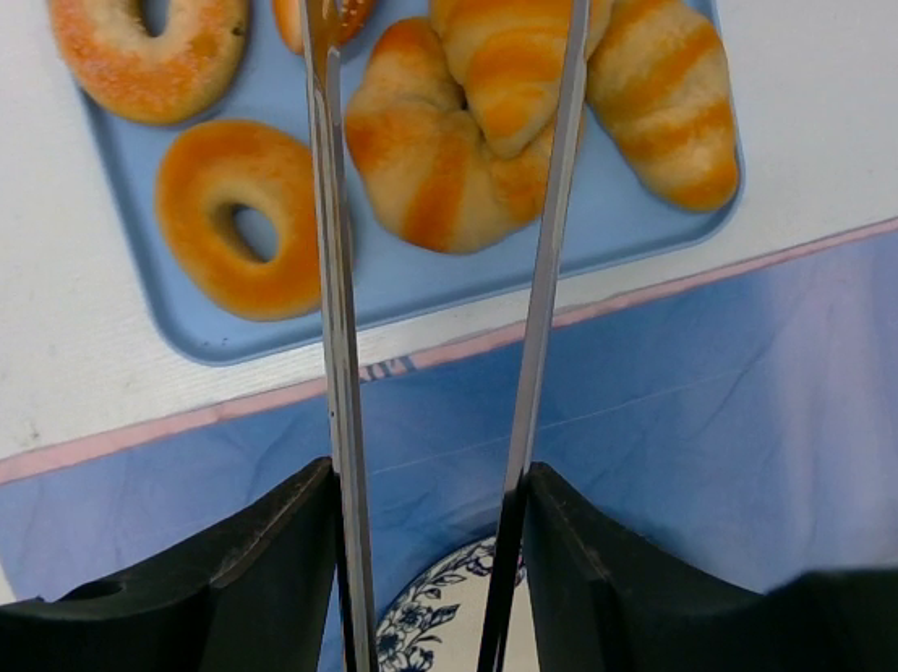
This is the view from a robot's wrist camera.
<question>does the gripper need to shift right to line up with the blue tray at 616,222
Reply YES or NO.</question>
<answer>YES</answer>
<question>does the gripper need to shift right to line up with the golden bread roll at 660,80
Reply YES or NO.</question>
<answer>YES</answer>
<question>Quick one: depth of the golden bread roll at 660,80? Roughly is fine.</question>
<answer>28 cm.</answer>
<question>How far must I push the gripper forward so the fingertips line up with the blue tray? Roughly is fine.</question>
<answer>Roughly 19 cm ahead of the tips.</answer>
